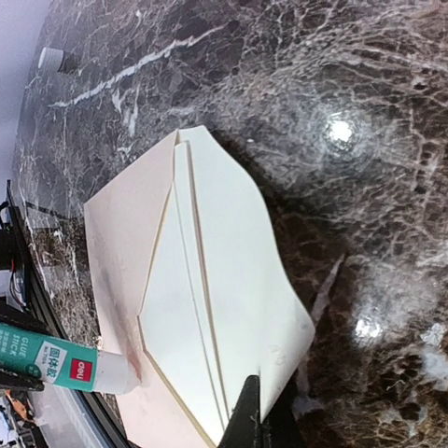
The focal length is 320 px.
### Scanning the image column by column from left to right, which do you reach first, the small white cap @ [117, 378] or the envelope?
The small white cap.

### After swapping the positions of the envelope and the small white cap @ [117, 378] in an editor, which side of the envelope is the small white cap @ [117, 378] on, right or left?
Right.

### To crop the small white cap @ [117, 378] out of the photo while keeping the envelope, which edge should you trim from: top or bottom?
Bottom.

